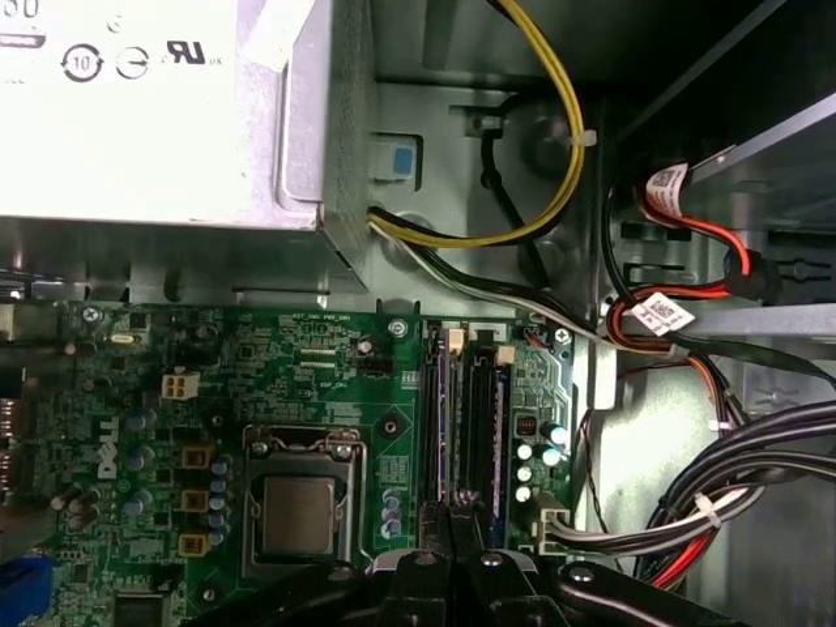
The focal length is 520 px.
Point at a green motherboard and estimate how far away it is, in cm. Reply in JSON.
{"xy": [216, 451], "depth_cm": 22.4}
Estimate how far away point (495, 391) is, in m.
0.215
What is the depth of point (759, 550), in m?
0.251
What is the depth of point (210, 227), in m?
0.088
